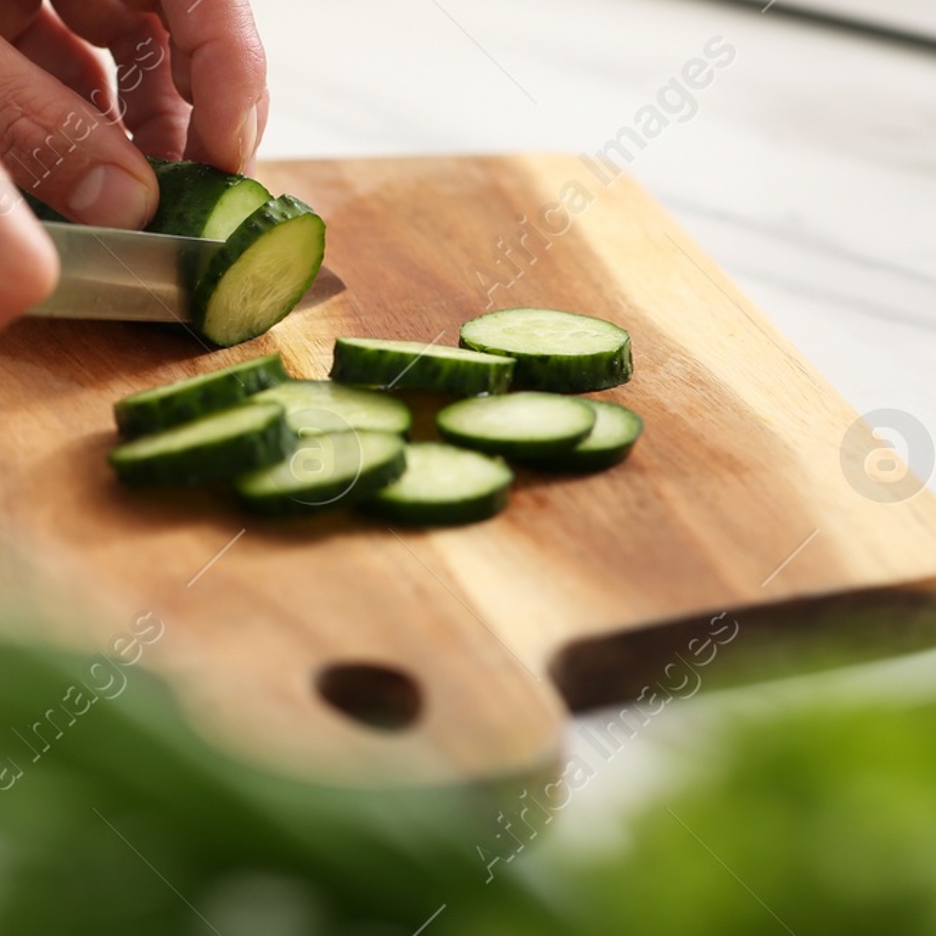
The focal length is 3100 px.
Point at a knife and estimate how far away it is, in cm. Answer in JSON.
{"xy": [125, 273], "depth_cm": 71.1}
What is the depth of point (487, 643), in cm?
60.7
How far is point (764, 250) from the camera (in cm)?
80.0
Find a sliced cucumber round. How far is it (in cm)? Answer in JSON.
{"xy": [322, 473], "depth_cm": 64.0}
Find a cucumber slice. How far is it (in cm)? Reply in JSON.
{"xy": [421, 368], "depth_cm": 68.5}
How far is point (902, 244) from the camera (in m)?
0.806
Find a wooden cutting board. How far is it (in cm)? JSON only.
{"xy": [322, 592], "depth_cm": 62.1}
